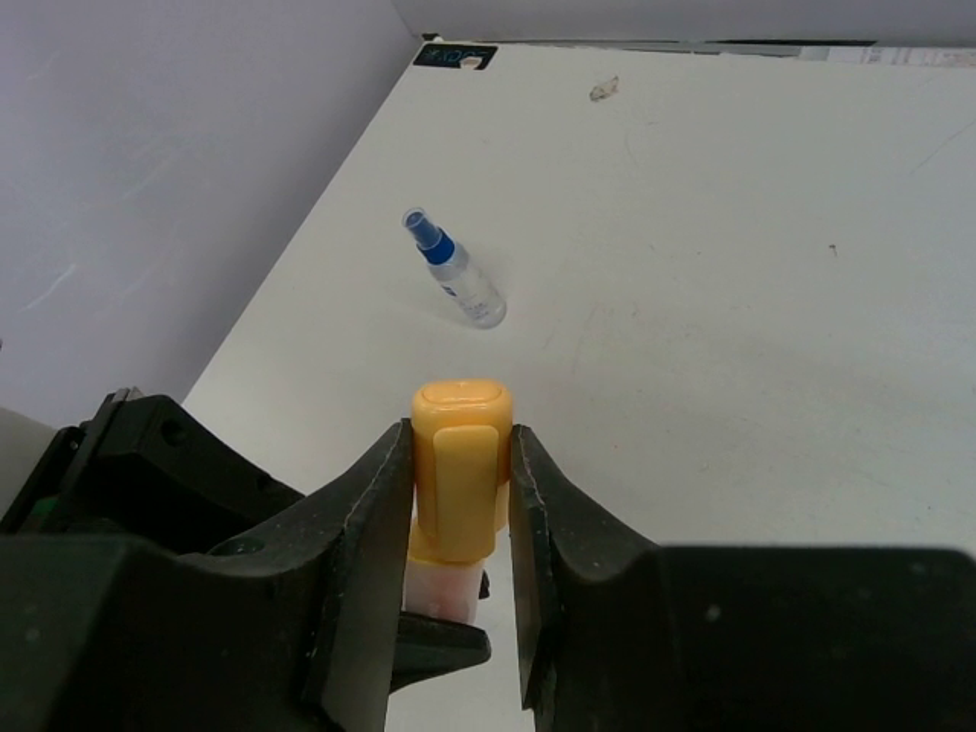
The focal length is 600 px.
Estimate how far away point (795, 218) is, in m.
0.43
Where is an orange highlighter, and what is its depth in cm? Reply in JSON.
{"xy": [462, 418], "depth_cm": 13.2}
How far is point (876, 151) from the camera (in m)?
0.43
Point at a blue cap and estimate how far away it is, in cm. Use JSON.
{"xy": [435, 244], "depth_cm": 41.4}
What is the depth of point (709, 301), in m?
0.43
